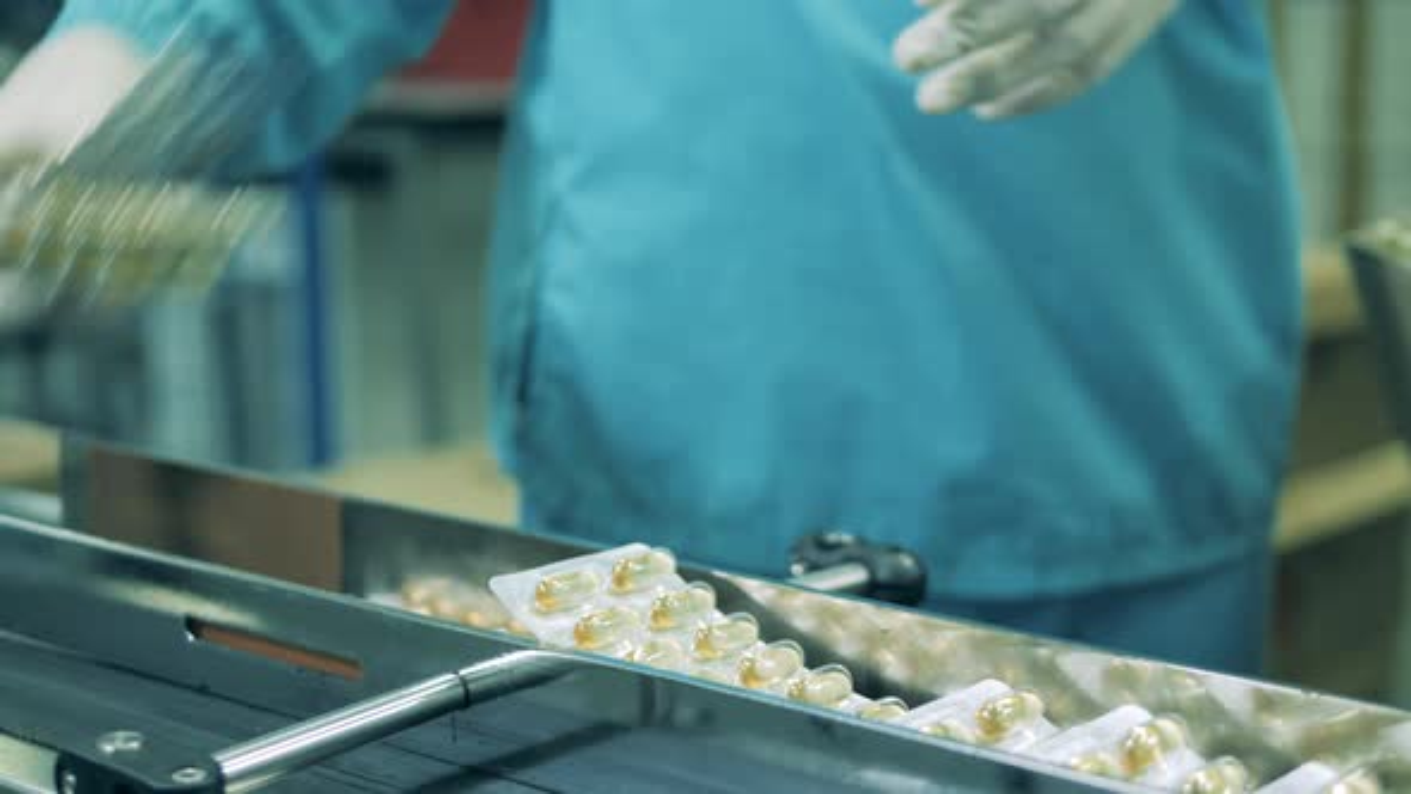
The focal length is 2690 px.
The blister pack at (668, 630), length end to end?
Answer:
Estimated 13.1 cm.
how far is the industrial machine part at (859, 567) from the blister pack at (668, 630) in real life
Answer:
9.0 cm or so.
